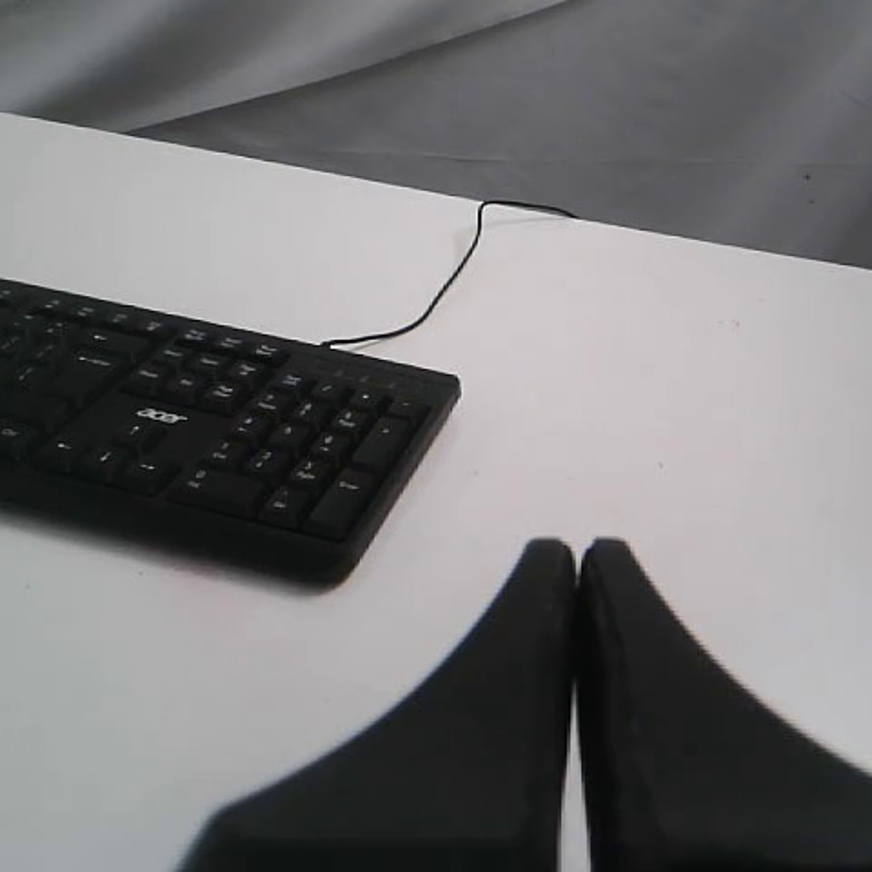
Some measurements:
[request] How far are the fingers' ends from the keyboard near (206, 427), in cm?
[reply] 31.7 cm in a straight line.
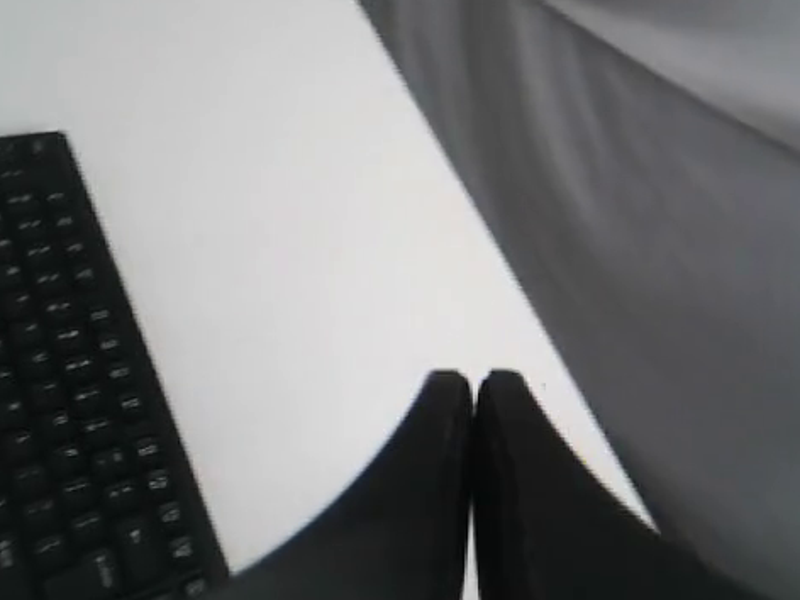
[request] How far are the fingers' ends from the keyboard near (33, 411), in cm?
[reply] 40.5 cm in a straight line.
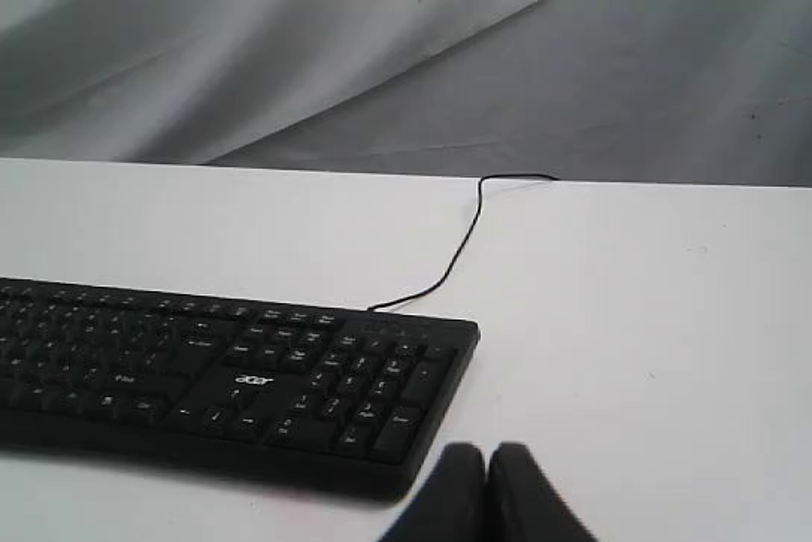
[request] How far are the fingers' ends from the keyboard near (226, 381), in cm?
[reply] 33.3 cm in a straight line.
